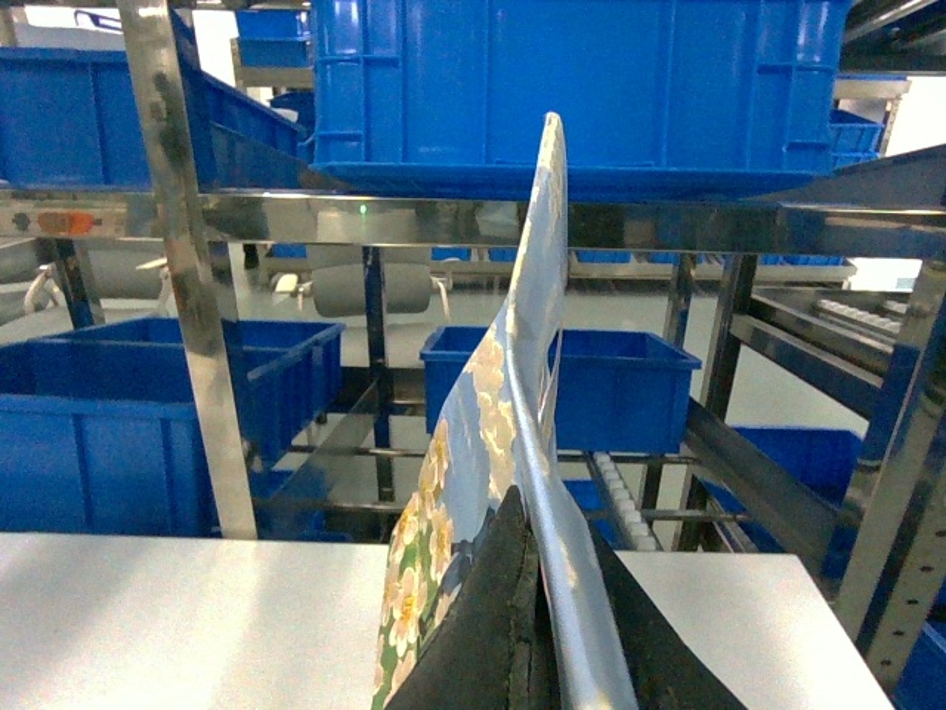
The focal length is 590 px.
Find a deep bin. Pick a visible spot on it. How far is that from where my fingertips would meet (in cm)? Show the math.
Where the fingertips would meet: at (539, 503), depth ≈ 10.1 cm
Deep bin: at (435, 89), depth ≈ 44.5 cm
Forward = object depth - fingertip depth = 44.5 - 10.1 = 34.4 cm
Right of the fingertips ≈ -4.8 cm
Down from the fingertips ≈ -23.5 cm
Straight-line distance = √(forward² + right² + down²) = √(34.4² + (-4.8)² + (-23.5)²) = 41.9 cm
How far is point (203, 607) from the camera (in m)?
0.54
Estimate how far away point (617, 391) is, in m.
0.98
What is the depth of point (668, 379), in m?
0.97
